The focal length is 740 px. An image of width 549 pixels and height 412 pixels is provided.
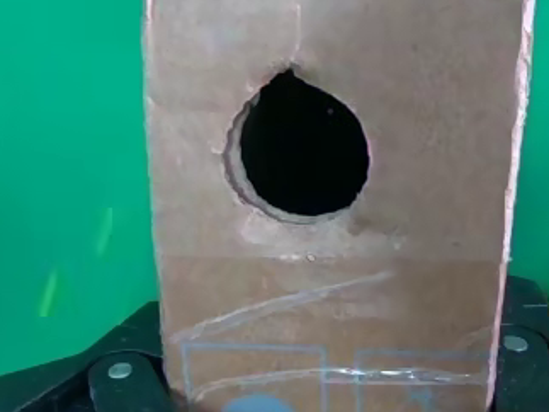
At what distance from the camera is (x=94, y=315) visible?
51.4 centimetres

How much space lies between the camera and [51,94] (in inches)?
20.16

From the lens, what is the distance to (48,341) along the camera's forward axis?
51.9 centimetres

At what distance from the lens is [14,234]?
1.714 feet

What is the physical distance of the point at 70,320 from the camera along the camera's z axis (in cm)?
51.8

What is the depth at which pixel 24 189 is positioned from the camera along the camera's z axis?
20.33 inches

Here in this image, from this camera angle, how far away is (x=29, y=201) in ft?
1.696

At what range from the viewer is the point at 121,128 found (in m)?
0.504
